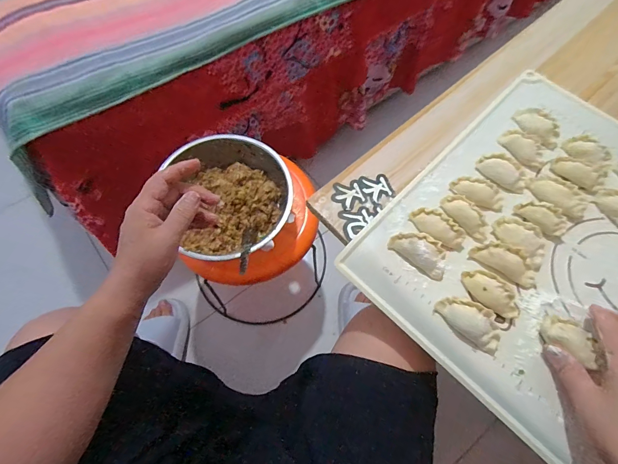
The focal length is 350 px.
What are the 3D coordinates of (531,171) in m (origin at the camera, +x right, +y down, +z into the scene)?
(0.265, -0.072, 0.413)

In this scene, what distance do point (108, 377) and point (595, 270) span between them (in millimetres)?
500

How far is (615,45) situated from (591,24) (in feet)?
0.162

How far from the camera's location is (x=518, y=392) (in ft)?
1.044

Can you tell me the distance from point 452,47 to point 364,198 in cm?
90.6

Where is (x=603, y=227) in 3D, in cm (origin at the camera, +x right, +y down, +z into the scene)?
(32.6, -0.5, 38.5)

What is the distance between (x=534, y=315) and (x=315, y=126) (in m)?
0.682

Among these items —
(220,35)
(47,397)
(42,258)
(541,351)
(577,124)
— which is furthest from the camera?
(42,258)

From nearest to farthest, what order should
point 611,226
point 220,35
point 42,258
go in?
point 611,226 < point 220,35 < point 42,258

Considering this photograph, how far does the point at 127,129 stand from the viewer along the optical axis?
0.590 m

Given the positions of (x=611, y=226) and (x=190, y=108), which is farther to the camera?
(x=190, y=108)

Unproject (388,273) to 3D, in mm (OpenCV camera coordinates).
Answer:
(83, 44, 362)

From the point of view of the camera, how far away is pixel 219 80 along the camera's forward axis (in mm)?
639

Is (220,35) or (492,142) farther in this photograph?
(220,35)

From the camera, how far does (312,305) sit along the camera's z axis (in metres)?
0.877

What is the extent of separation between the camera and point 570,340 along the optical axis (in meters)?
0.316

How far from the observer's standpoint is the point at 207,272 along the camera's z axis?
1.904 ft

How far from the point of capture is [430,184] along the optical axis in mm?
407

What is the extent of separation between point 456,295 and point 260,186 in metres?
0.384

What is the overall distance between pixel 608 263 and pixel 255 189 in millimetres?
494

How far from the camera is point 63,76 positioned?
503 mm

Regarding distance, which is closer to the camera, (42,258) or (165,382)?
(165,382)

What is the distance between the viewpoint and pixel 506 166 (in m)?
0.398
